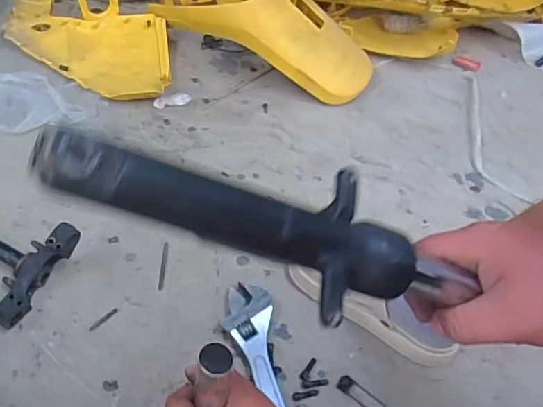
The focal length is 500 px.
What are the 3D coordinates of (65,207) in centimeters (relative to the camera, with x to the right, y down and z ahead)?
(-37.9, 0.7, 87.3)

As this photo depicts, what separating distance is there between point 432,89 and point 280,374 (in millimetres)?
858

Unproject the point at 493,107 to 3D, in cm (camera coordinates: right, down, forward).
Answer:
(52.4, -23.8, 128.1)

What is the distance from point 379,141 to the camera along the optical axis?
1146mm

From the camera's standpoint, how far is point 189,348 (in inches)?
29.58

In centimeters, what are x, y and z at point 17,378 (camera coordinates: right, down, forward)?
(-36.5, 24.9, 68.8)

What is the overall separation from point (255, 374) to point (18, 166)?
23.28 inches

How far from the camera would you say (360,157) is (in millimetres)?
1113

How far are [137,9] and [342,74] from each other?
62.9 cm

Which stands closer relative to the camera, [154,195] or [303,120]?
[154,195]

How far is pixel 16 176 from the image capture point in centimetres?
89.8

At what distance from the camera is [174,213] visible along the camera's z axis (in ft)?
0.79

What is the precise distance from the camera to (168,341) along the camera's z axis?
0.76m

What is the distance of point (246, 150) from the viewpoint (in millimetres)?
1060

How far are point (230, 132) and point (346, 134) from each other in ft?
0.86

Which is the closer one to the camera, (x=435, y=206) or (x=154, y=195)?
(x=154, y=195)

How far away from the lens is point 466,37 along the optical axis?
147.6cm

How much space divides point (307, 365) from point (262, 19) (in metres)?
0.73

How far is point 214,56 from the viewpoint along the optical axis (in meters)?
1.27

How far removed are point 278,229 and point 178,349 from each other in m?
0.55
